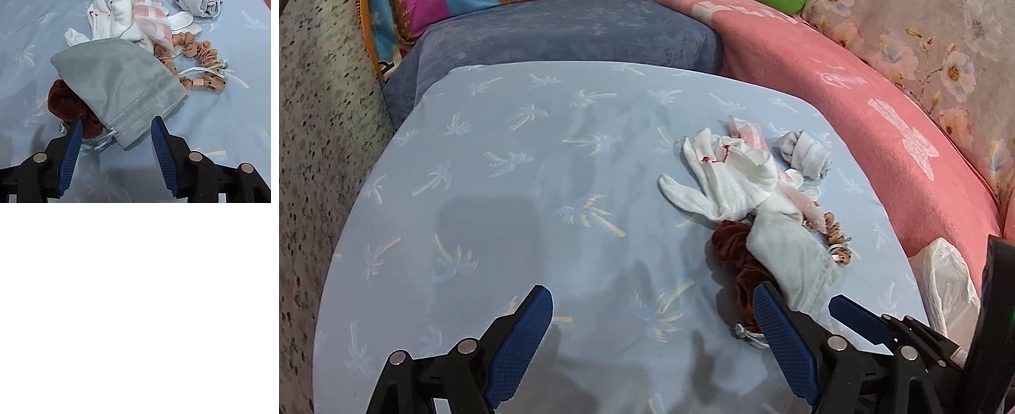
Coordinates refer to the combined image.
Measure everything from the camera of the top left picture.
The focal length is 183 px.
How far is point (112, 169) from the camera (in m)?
0.135
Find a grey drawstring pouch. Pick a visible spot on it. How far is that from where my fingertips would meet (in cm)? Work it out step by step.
Where the fingertips would meet: pixel (118, 129), depth ≈ 12.9 cm
Grey drawstring pouch: pixel (119, 84), depth ≈ 13.6 cm
Forward = object depth - fingertip depth = 13.6 - 12.9 = 0.7 cm
Right of the fingertips ≈ 0.0 cm
Down from the fingertips ≈ -3.2 cm
Distance = sqrt(forward^2 + right^2 + down^2) = sqrt(0.7^2 + 0.0^2 + (-3.2)^2) = 3.3 cm
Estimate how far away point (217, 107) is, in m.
0.148
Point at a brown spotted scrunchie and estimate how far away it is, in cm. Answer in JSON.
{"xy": [201, 58], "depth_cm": 16.9}
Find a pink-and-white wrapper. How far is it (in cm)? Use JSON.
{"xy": [151, 14], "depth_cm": 19.5}
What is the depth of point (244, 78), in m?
0.158
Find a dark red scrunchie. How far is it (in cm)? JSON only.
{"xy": [69, 105], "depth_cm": 13.7}
